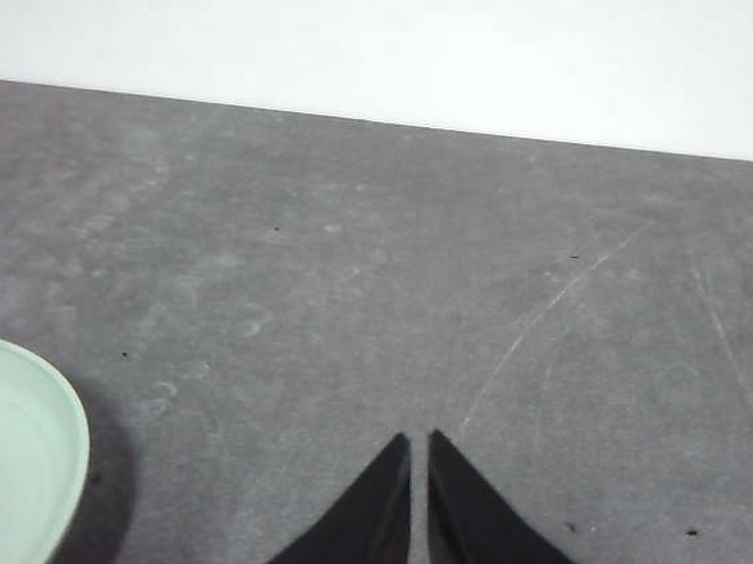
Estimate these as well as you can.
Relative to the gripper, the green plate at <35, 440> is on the left.
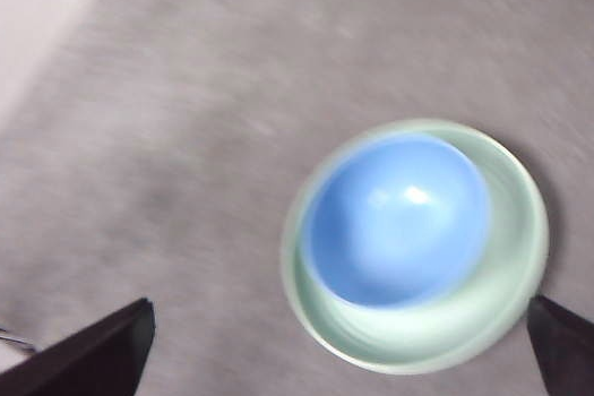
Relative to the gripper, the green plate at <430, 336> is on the right.
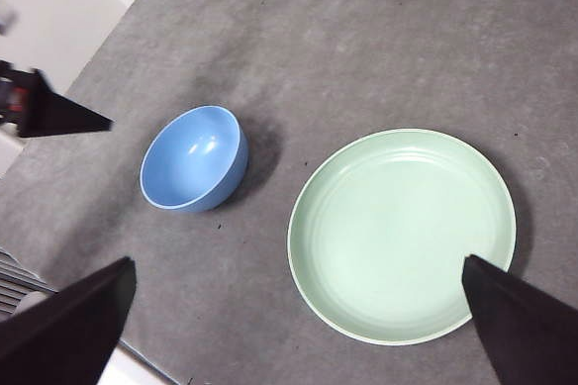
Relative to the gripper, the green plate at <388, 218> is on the right.
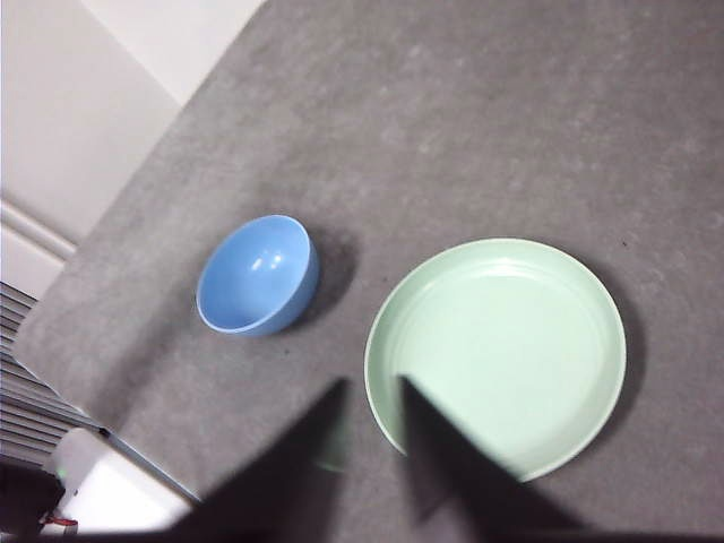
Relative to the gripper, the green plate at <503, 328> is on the right.
